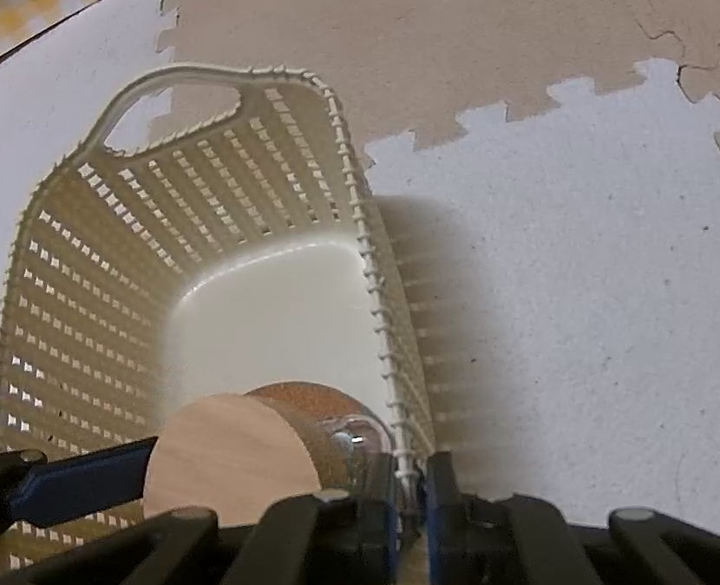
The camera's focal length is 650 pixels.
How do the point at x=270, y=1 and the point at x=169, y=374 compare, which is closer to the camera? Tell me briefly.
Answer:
The point at x=169, y=374 is the nearer one.
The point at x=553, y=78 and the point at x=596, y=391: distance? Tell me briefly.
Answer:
Estimated: 16.2 cm.
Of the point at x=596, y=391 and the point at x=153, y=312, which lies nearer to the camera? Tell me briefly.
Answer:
The point at x=596, y=391, I think.
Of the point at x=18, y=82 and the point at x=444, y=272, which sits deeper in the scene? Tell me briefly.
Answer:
It would be the point at x=18, y=82.
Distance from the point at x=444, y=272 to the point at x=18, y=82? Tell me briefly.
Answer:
I'd say 42.4 cm.
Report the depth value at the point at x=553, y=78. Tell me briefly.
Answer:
Roughly 30.1 cm from the viewpoint.
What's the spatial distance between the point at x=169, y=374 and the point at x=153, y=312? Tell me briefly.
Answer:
Approximately 3.0 cm.
